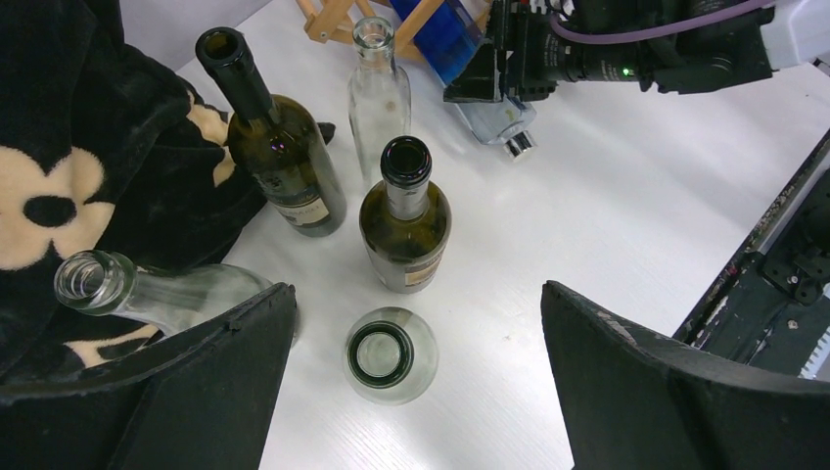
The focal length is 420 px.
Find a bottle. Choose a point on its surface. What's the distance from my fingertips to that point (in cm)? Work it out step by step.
Where the fingertips would meet: pixel (416, 289), depth ≈ 14.9 cm
Bottle: pixel (275, 139), depth ≈ 32.5 cm
Ahead = object depth - fingertip depth = 32.5 - 14.9 = 17.6 cm
Right of the fingertips ≈ -11.1 cm
Down from the fingertips ≈ -9.3 cm
Total distance = sqrt(ahead^2 + right^2 + down^2) = sqrt(17.6^2 + (-11.1)^2 + (-9.3)^2) = 22.8 cm
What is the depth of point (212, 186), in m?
0.43
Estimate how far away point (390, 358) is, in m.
0.20
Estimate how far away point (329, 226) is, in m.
0.49
